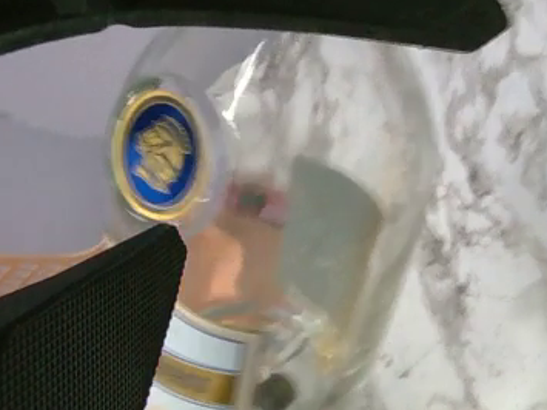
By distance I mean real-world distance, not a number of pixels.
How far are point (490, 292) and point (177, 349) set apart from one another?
26.3cm

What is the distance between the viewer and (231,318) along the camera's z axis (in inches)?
7.53

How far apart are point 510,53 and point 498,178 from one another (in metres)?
0.09

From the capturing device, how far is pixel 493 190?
0.42m

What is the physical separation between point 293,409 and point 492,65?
31.6 cm

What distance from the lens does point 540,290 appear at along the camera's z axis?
373 millimetres

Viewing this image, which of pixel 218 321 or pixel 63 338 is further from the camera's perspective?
pixel 218 321

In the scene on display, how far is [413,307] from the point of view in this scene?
1.482 ft

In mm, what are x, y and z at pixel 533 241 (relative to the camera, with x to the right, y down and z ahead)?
(156, 23, 383)

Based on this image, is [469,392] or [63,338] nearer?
[63,338]

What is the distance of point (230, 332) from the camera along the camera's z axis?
0.628 ft

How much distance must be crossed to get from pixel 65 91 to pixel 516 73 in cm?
62.4

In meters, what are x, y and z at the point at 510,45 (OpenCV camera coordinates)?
(0.160, -0.108, 0.428)

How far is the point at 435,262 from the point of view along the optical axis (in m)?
0.44

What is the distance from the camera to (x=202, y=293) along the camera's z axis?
0.19 meters

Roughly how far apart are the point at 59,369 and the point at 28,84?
0.83m

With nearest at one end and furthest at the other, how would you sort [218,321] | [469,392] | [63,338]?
[63,338], [218,321], [469,392]

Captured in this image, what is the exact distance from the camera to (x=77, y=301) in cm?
10.8

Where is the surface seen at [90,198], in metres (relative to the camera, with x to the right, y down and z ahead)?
(-0.237, -0.011, 0.949)

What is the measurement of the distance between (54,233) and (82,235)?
34 millimetres

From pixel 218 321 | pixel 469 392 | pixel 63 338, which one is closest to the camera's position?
pixel 63 338

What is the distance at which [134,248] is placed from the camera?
0.13m
